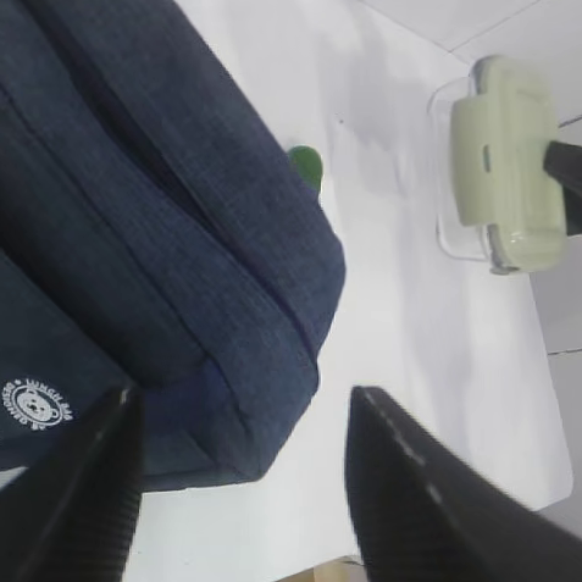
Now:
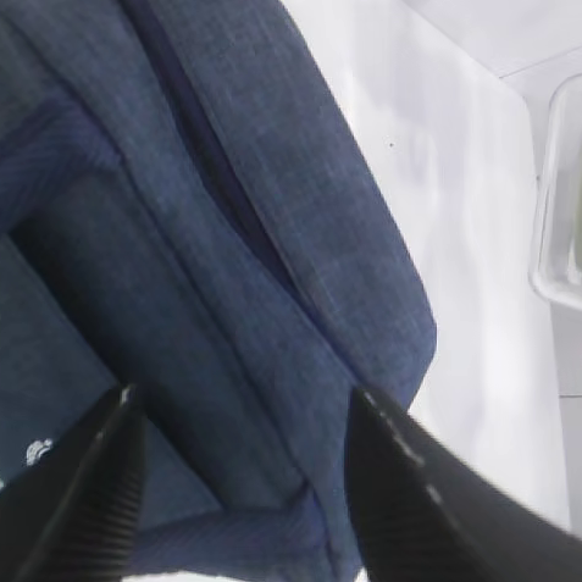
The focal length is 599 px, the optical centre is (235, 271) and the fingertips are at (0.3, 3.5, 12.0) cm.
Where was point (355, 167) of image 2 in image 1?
[242, 111]
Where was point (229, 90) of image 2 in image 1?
[119, 54]
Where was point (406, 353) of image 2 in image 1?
[315, 267]
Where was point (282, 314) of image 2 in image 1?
[183, 231]
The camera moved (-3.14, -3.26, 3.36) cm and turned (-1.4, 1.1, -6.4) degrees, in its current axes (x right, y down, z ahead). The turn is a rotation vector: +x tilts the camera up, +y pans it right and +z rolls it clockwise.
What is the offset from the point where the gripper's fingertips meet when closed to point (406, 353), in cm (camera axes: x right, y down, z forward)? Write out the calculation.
Same point in image 1: (315, 267)
Lens distortion: small
Without the rotation = (315, 267) rotated by (1.4, -1.1, 6.4) degrees = (304, 261)
Parallax in x = 304 - 406 = -102 px
Pixels from centre = 304 - 235 = 69 px
Depth = (focal length · move right - pixels from centre · move ahead) / parallax = (599 · (-3.14) - 69 · 3.36) / (-102) = (-1880.86 - 231.84) / (-102) = -2112.7 / (-102) = 20.7 cm
Right of the camera = (x - centre x) · depth / focal length = (406 - 235) · 20.7 / 599 = 5.9 cm
Down from the camera = (y - centre y) · depth / focal length = (353 - 271) · 20.7 / 599 = 2.8 cm
Offset = (right, down, depth) - fingertips = (5.9, 2.8, 20.7) - (0.3, 3.5, 12.0) = (5.6, -0.7, 8.7) cm
Would closing now pinch that exact spot? no
